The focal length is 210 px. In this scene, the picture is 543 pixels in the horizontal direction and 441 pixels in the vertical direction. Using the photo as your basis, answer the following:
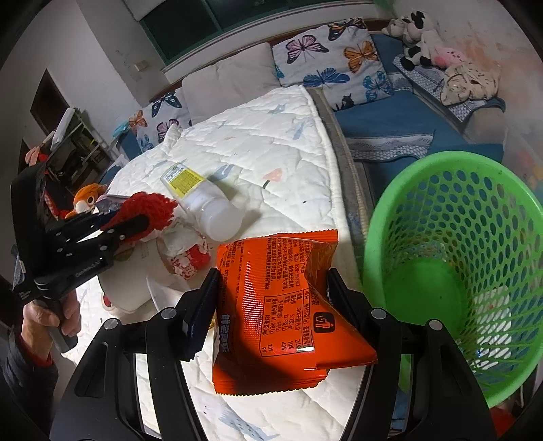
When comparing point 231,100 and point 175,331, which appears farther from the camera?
point 231,100

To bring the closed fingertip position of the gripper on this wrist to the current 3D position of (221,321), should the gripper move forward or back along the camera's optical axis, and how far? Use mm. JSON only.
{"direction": "back", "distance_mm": 42}

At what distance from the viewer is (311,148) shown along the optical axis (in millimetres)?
271

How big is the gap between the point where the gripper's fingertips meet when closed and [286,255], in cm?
2.7

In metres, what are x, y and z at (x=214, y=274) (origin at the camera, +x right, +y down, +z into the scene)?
(-0.031, 0.030, 0.107)

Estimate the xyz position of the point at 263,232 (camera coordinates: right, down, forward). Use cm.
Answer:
(-1.0, 1.4, 21.2)

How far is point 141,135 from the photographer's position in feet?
3.827

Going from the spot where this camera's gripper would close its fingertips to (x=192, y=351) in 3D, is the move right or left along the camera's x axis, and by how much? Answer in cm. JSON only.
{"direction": "left", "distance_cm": 3.2}

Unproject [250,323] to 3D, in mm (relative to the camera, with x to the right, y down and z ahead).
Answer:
(-10, 45, 82)

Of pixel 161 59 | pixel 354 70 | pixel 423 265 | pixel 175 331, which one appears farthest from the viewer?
pixel 161 59

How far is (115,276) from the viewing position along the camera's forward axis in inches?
6.55

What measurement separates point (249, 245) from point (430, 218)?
27.0 cm

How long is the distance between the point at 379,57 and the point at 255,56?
0.674m

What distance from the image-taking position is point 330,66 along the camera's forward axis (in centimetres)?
80.0

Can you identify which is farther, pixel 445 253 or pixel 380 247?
pixel 445 253

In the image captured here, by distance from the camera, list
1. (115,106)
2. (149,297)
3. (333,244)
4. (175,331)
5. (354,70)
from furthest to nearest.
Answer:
(115,106)
(354,70)
(149,297)
(333,244)
(175,331)

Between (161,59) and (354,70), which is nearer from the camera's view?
(354,70)

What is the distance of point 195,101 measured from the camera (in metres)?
1.033

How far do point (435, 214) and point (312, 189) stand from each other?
0.631 feet

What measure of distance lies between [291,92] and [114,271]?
19.48 inches

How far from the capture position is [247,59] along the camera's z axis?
0.856 metres

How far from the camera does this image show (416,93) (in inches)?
30.76

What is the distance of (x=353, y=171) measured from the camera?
237 mm

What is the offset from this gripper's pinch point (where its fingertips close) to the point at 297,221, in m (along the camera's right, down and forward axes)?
(0.023, -0.034, 0.077)

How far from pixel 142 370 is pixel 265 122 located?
0.440 metres

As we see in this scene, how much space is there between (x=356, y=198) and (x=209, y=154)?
0.286 meters

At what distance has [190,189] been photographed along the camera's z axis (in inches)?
8.56
